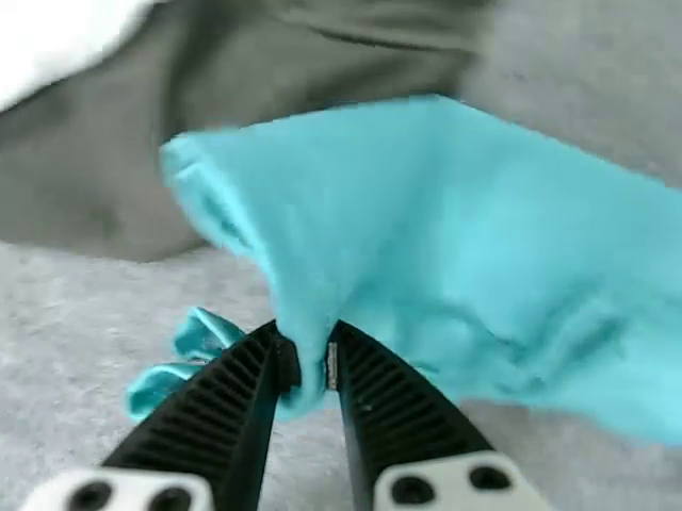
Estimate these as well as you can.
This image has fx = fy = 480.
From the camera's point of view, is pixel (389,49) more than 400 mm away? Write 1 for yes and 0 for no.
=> 0
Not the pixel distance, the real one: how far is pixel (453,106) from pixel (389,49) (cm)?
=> Around 3.4 cm, point to point.
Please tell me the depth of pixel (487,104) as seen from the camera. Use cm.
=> 19.9 cm, roughly.
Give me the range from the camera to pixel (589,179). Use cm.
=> I'd estimate 19.9 cm.
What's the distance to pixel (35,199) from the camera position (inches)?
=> I'd say 8.4 in.
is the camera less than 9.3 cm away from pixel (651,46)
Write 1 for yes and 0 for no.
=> 0
